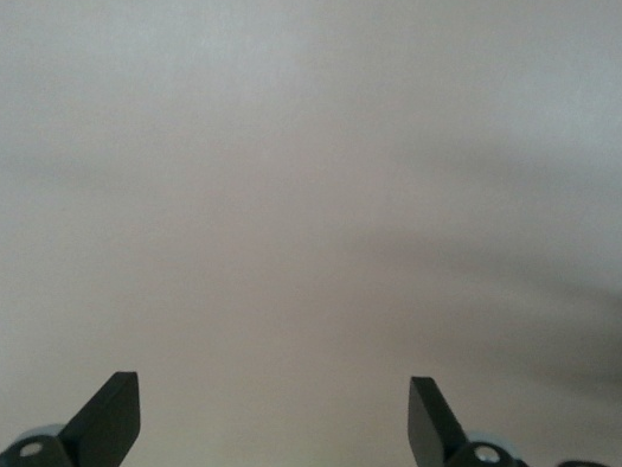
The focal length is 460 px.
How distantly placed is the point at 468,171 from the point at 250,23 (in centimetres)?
28.5

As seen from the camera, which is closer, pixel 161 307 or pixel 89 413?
pixel 89 413

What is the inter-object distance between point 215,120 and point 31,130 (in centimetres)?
22.6

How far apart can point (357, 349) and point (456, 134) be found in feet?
0.93

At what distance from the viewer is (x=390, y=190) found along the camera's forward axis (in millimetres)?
521

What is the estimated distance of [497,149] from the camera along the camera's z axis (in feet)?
1.64

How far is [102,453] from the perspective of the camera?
124 millimetres

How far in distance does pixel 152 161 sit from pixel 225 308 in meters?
0.20

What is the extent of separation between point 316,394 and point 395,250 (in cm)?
21.9

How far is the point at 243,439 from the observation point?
2.071ft

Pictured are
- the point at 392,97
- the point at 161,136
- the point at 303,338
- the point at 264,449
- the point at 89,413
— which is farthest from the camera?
the point at 264,449

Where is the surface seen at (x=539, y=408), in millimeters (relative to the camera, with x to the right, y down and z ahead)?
(287, 220, 580)

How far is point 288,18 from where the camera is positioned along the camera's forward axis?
1.575 ft

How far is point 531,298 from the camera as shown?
542mm

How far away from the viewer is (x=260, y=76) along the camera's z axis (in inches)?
19.62

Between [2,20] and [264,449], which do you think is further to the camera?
[264,449]

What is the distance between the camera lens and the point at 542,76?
476 mm

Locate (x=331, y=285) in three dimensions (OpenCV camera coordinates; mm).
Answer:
(24, 62, 558)

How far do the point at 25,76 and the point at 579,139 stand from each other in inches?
24.54

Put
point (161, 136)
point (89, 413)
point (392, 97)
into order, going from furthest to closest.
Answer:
point (161, 136)
point (392, 97)
point (89, 413)

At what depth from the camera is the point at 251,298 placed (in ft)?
1.88

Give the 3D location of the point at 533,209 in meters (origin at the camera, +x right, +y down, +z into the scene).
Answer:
(0.248, -0.027, 0.514)
